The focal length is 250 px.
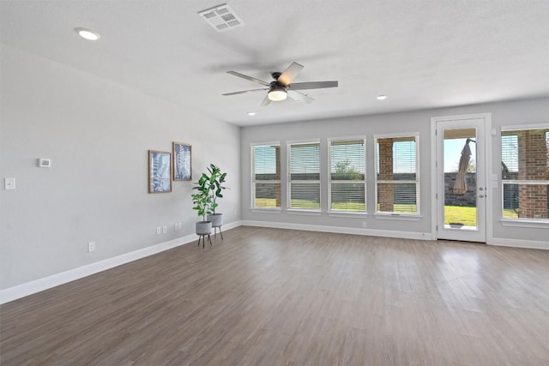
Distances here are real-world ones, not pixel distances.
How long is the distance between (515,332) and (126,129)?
5.37 m

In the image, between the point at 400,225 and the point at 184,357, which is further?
the point at 400,225

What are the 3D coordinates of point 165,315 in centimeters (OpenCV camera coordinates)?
(-109, 132, 248)

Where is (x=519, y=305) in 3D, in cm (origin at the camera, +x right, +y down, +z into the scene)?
(258, 129, 263)

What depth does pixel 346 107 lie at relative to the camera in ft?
17.3

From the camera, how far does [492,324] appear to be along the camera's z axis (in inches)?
90.0

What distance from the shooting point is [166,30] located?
8.21 ft

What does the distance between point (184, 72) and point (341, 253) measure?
3.87 m

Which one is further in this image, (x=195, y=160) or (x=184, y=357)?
(x=195, y=160)

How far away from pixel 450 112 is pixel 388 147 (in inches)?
54.0

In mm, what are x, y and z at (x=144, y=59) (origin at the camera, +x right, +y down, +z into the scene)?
(-1628, -1547, 3127)

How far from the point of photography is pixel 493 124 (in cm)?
499

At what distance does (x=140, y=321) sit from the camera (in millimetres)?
2383

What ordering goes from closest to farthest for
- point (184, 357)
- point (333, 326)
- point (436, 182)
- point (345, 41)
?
point (184, 357) → point (333, 326) → point (345, 41) → point (436, 182)

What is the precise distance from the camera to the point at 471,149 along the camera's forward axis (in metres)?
5.19

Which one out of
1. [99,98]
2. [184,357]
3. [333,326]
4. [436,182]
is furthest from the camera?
[436,182]

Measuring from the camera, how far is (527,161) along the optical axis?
4777 millimetres

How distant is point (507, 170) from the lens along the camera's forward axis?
16.1ft

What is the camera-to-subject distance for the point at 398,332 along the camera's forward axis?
2180mm

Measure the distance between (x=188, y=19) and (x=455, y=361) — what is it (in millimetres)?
3577

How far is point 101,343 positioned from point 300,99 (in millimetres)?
3597

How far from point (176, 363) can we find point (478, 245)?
18.7 ft

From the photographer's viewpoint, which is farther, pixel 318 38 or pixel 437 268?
pixel 437 268
